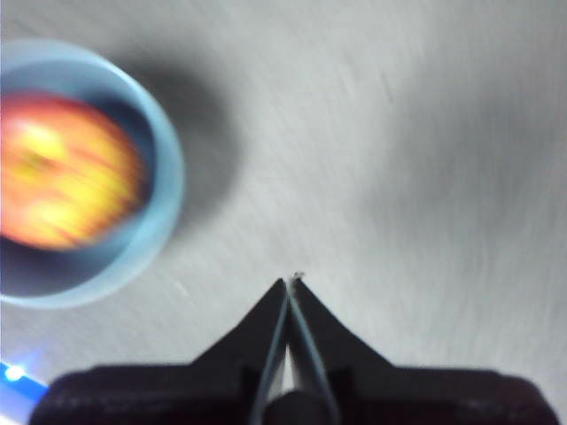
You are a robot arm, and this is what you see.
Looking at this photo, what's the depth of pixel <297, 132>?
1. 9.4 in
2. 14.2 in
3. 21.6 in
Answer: 1
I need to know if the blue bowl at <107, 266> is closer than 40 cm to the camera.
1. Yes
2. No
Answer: 1
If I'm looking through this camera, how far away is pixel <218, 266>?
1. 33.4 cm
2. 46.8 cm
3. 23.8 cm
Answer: 3
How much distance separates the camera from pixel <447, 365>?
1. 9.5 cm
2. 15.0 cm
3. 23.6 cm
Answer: 3
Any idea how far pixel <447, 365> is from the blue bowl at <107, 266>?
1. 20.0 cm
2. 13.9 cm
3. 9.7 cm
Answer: 1
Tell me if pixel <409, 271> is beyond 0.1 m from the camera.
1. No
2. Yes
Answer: 2
